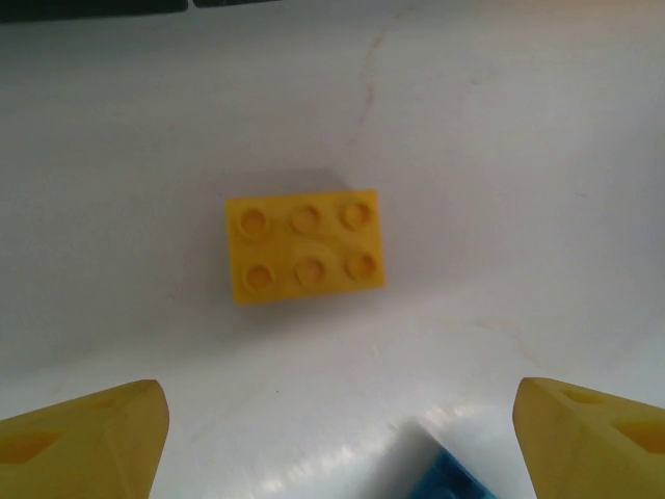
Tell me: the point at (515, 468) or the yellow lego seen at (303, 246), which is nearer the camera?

Looks like the yellow lego seen at (303, 246).

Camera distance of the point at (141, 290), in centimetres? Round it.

13 centimetres.

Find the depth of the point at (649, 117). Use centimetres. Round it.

18 centimetres from the camera.

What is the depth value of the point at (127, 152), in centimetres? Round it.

Looks like 13 centimetres.

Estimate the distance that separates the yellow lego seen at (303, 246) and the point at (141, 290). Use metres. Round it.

I get 0.06 metres.

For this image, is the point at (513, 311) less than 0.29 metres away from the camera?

yes

